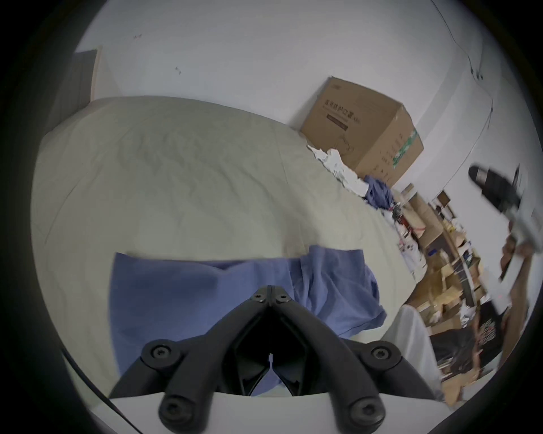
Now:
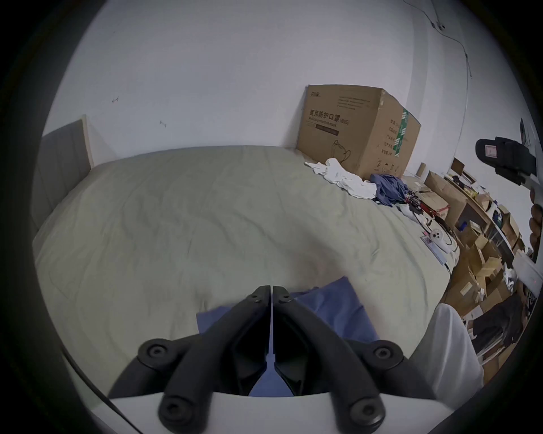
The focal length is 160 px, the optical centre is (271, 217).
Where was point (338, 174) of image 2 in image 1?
[337, 165]
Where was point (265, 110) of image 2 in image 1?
[283, 86]
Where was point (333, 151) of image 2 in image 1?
[337, 143]
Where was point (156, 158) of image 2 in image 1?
[162, 101]
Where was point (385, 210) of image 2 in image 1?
[371, 211]
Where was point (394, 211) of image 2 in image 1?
[378, 214]
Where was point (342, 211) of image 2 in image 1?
[336, 198]
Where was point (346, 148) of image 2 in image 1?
[350, 145]
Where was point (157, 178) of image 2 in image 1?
[162, 119]
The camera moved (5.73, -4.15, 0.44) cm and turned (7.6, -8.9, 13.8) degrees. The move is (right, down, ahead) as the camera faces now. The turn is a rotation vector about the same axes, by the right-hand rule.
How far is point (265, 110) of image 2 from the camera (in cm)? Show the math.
Same point in image 1: (283, 86)
Lens distortion: too large to triangulate
Depth ≈ 90.1 cm
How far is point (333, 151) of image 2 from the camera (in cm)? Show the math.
Same point in image 1: (337, 143)
Lens distortion: too large to triangulate
Depth ≈ 79.6 cm
